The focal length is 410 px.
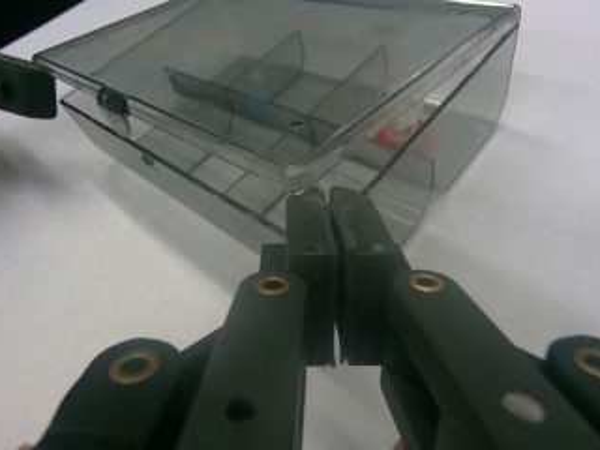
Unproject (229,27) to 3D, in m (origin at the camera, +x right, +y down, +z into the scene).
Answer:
(-0.042, -0.117, 0.240)

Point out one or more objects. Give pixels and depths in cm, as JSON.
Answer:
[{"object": "small latch", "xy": [115, 102], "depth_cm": 16.7}]

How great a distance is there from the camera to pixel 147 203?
210 mm

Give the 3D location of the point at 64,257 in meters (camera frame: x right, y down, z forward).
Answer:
(-0.117, 0.016, 0.199)

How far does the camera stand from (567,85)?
0.617ft

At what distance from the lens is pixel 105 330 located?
0.541 feet

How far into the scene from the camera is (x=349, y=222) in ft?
0.292

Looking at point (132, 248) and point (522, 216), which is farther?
point (132, 248)

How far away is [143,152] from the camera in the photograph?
0.552 feet

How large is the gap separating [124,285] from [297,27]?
163mm

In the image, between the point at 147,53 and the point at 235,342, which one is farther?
the point at 147,53

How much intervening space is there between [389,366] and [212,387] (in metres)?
0.040

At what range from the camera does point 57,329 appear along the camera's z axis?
0.564 ft

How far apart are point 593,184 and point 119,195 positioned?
220mm

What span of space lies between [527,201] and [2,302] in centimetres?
23.5

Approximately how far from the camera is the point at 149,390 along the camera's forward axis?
54 millimetres

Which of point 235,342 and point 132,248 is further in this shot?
point 132,248

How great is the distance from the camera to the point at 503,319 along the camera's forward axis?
130mm
